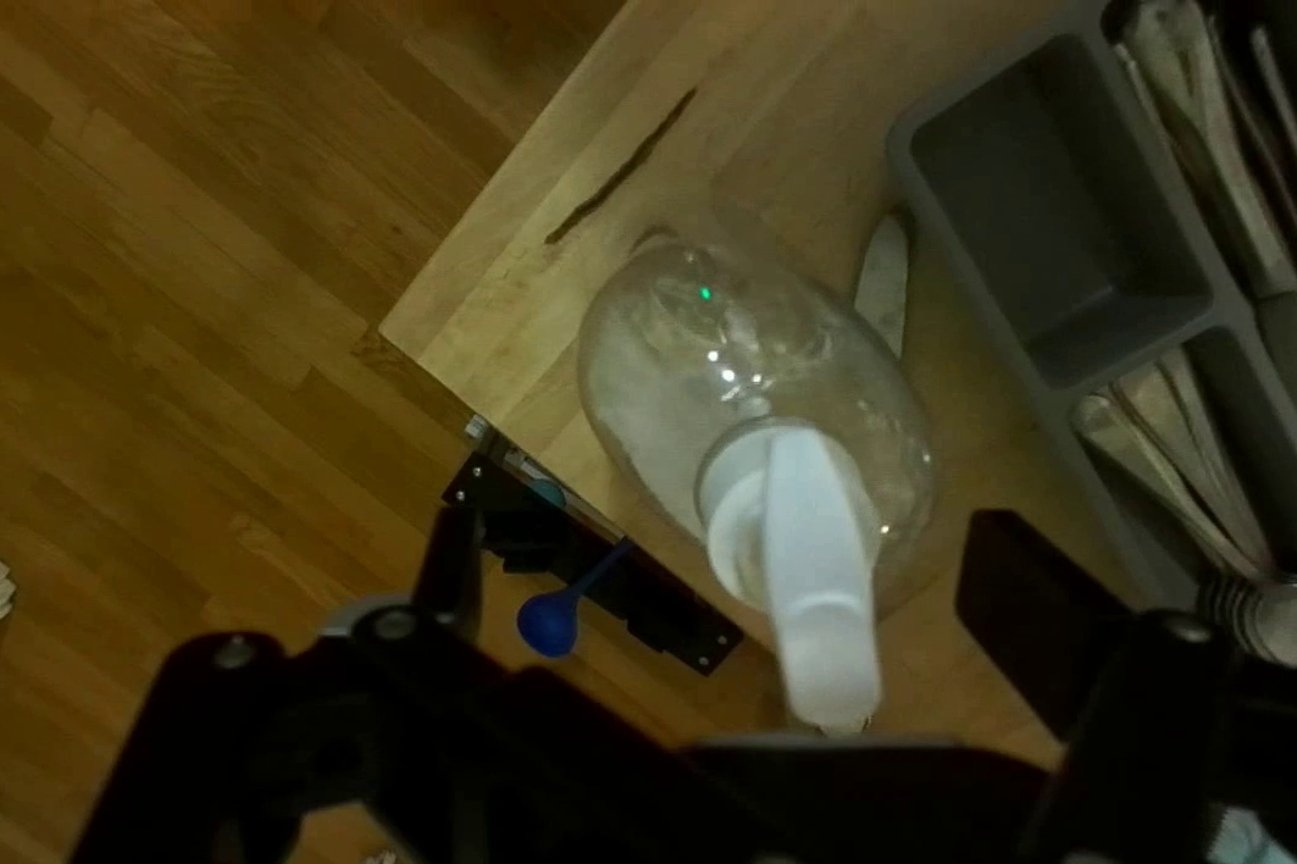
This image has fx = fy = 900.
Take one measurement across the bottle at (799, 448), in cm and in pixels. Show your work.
Actual span ≈ 6.1 cm
Edge pixels: (685, 530), (902, 375)
Span in the image = √((902 - 685)² + (530 - 375)²) = 267 px
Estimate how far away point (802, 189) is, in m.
0.354
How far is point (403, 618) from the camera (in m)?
0.116
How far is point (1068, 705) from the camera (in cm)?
12.7
